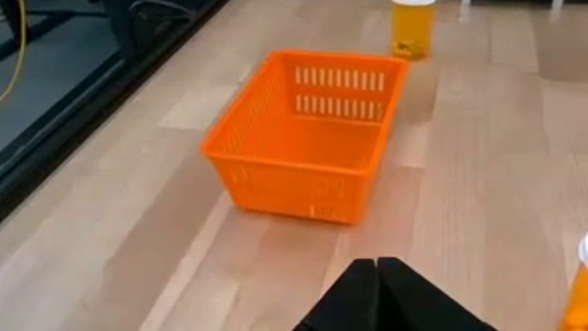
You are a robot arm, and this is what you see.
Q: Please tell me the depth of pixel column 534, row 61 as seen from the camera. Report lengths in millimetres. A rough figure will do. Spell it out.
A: Five hundred ten millimetres
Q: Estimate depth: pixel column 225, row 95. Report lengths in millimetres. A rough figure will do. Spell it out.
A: Five hundred millimetres
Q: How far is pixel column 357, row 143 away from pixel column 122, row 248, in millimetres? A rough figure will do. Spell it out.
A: One hundred ninety-four millimetres
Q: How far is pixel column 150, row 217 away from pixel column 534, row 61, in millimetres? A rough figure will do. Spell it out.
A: Three hundred ninety-three millimetres
